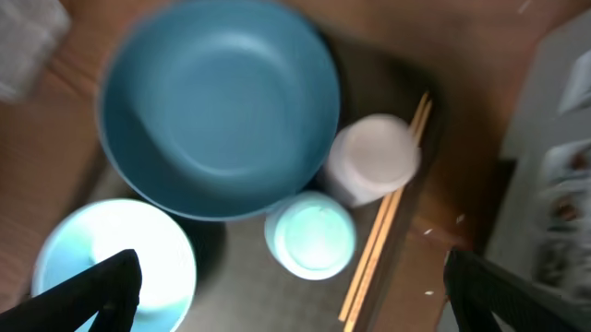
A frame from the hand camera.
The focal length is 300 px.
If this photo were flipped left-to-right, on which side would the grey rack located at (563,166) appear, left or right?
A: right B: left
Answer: B
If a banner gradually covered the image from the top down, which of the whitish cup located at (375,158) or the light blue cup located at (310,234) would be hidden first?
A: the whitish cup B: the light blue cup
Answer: A
